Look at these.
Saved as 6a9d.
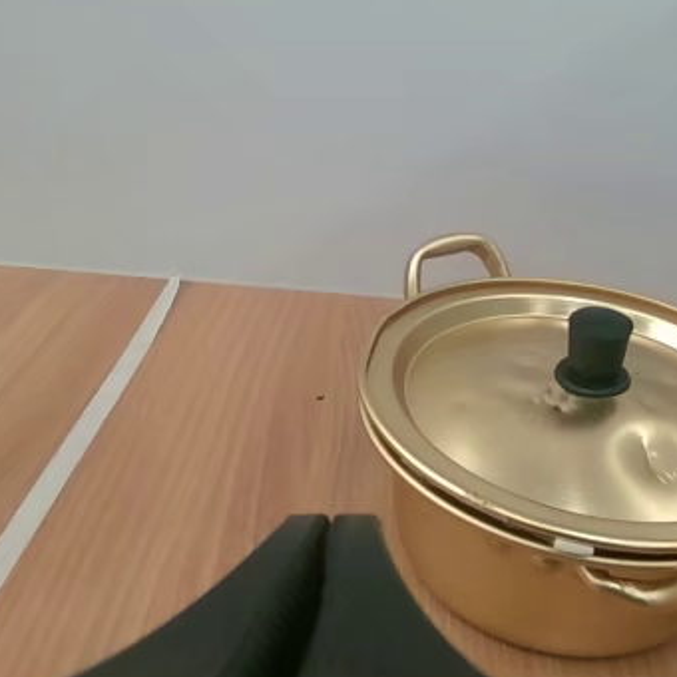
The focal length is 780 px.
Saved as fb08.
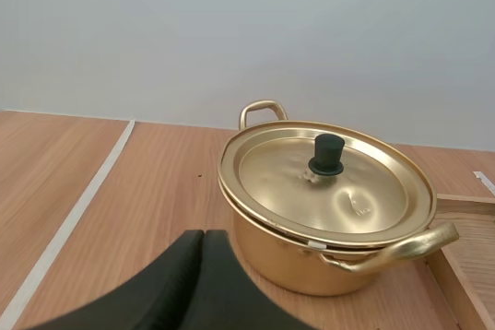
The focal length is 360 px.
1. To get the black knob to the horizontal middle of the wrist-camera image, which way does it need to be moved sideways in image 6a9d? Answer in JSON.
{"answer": "left"}
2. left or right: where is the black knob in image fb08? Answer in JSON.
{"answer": "right"}
